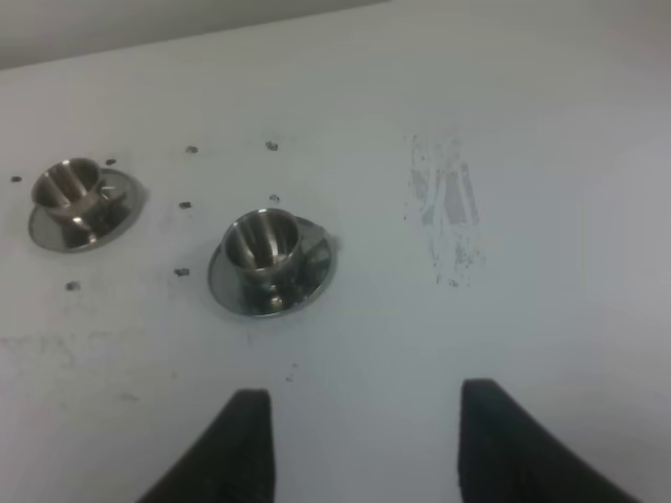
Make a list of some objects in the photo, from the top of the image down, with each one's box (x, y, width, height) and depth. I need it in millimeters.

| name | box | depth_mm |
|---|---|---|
| metal cup | [33, 158, 77, 75] | 524 |
| metal saucer | [28, 169, 116, 84] | 543 |
| metal cup | [221, 209, 81, 87] | 459 |
| metal saucer | [208, 217, 128, 101] | 456 |

